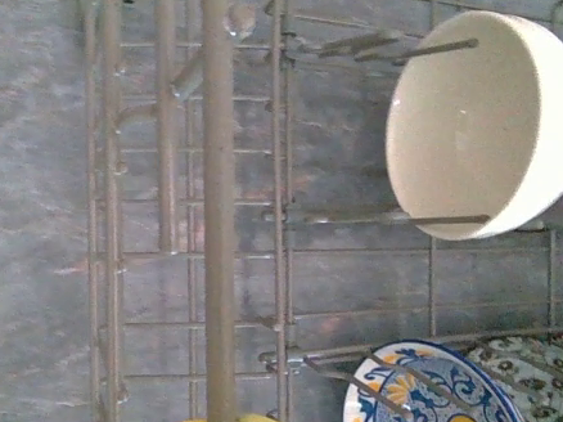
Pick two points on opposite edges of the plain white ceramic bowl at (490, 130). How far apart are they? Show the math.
Real size: about 10.6 cm
Edges: (491, 12), (491, 234)
Apparent size = 234 - 12 = 222 px
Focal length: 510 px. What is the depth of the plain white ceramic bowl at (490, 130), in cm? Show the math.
Depth = focal length * real size / apparent size = 510 * 10.6 / 222 = 24.4 cm
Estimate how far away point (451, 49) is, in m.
0.256
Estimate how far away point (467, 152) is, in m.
0.269
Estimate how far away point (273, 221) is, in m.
0.343
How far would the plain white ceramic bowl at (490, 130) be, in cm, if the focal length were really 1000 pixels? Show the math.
Depth = focal length * real size / apparent size = 1000 * 10.6 / 222 = 47.7 cm
